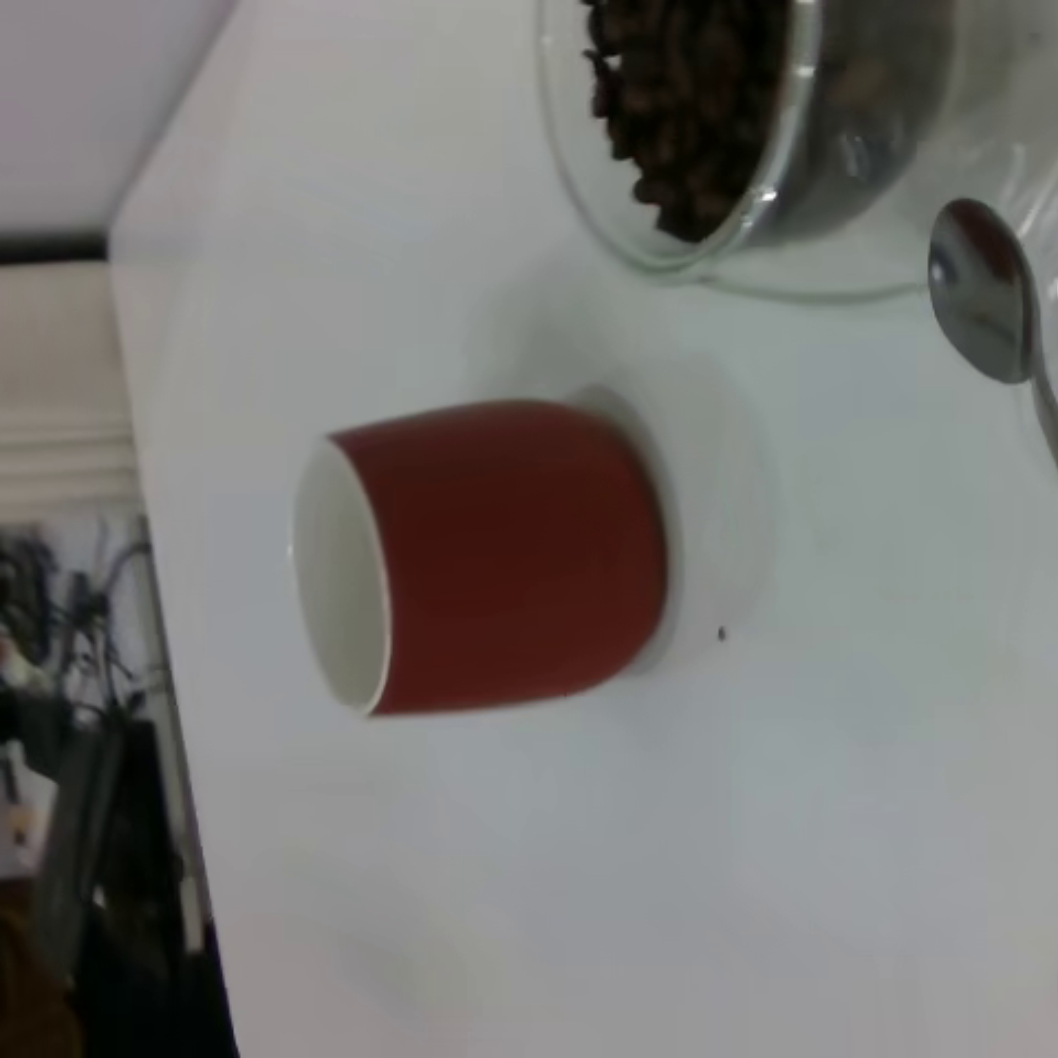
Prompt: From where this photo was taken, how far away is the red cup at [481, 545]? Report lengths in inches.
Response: 14.0 inches

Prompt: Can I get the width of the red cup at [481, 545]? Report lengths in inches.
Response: 4.4 inches

